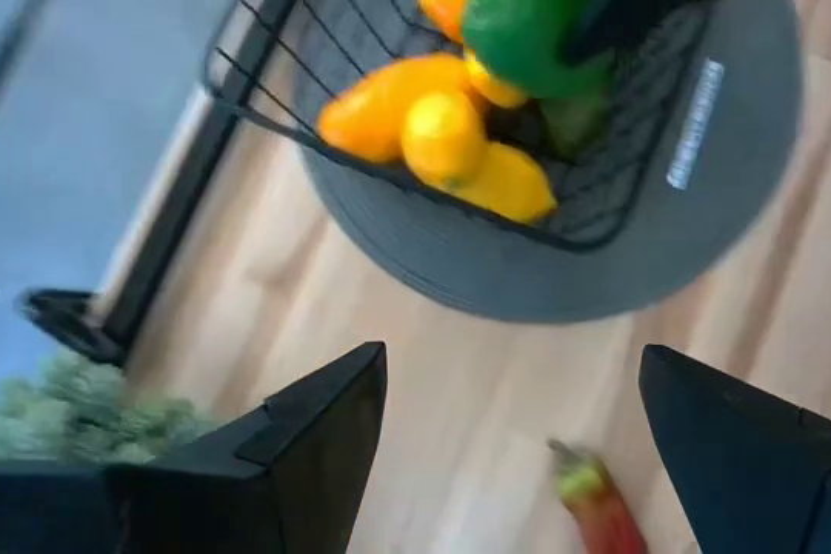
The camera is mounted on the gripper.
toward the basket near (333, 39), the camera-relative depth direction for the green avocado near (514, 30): farther
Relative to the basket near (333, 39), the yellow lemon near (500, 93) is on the right in the image.
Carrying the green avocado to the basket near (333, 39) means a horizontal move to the left in the frame.
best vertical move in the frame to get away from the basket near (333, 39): down
